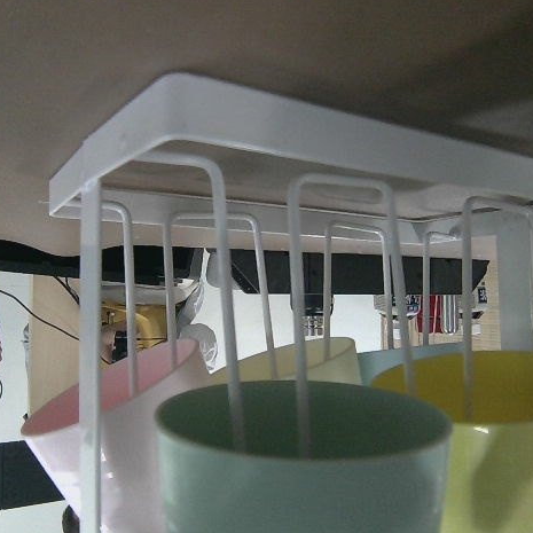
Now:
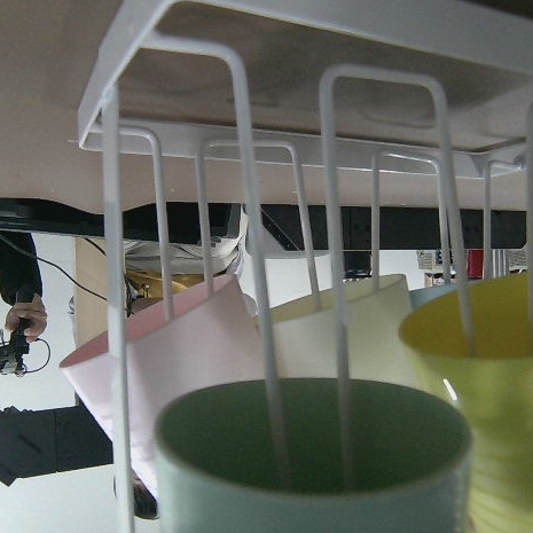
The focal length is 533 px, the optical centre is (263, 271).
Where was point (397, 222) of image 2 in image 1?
[351, 268]
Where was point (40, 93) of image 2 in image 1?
[18, 168]
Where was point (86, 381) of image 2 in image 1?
[50, 449]
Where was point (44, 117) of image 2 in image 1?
[18, 184]
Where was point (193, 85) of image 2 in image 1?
[162, 168]
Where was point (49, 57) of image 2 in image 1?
[31, 146]
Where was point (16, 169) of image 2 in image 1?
out of view
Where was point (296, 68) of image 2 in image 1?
[257, 161]
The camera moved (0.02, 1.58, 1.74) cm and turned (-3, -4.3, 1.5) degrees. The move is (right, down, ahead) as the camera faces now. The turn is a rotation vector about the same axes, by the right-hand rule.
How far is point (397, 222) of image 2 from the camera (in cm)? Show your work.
Match in image 1: (351, 268)
Lens distortion: small
Without the rotation = (351, 268) rotated by (3, 4.3, -1.5) degrees = (392, 237)
Disparity in y = 237 - 222 = 15 px
Pixels from centre = 237 - 271 = -34 px
Depth = (focal length * move down - pixels from centre * move ahead) / disparity = (533 * 1.58 - (-34) * 1.74) / 15 = (842.14 - (-59.16)) / 15 = 901.3 / 15 = 60.1 cm
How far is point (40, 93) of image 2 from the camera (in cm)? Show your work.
Match in image 1: (18, 168)
Lens distortion: small
Without the rotation = (18, 168) rotated by (3, 4.3, -1.5) degrees = (60, 148)
Disparity in y = 148 - 93 = 55 px
Pixels from centre = 148 - 271 = -123 px
Depth = (focal length * move down - pixels from centre * move ahead) / disparity = (533 * 1.58 - (-123) * 1.74) / 55 = (842.14 - (-214.02)) / 55 = 1056.16 / 55 = 19.2 cm
